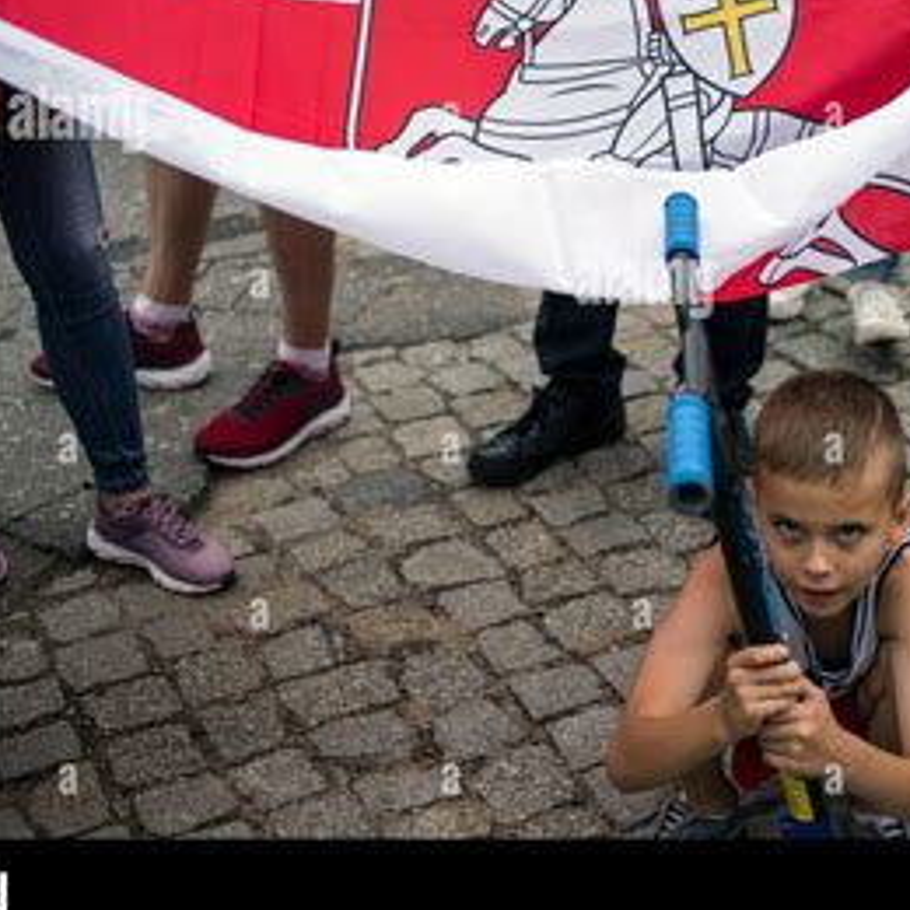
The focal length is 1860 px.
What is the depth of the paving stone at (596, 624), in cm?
349.8
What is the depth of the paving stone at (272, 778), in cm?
310.2
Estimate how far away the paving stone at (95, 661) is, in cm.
340.8
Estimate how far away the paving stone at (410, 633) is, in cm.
350.0
